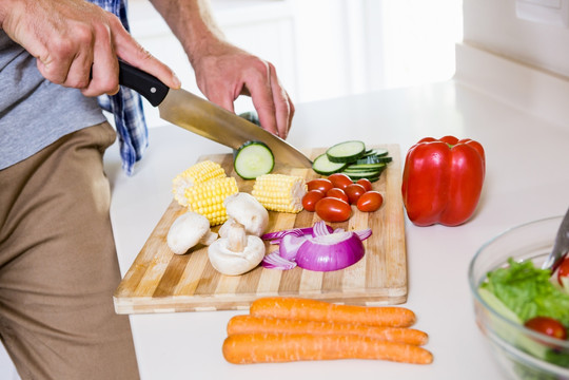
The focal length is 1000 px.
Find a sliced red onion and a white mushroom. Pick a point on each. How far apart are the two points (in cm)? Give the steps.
Sliced red onion: at (330, 251), depth: about 97.0 cm
White mushroom: at (236, 251), depth: about 98.1 cm
Offset across the image: about 9.1 cm
Depth offset = 98.1 - 97.0 = 1.1 cm
Straight-line distance = sqrt(offset across the image^2 + depth offset^2) = sqrt(9.1^2 + 1.1^2) = 9.2 cm
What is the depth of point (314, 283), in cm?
95.3
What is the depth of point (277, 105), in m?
1.29
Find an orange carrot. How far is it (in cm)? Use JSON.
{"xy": [317, 348], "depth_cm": 85.3}
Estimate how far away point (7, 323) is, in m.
1.25
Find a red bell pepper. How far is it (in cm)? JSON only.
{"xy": [443, 181], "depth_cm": 104.1}
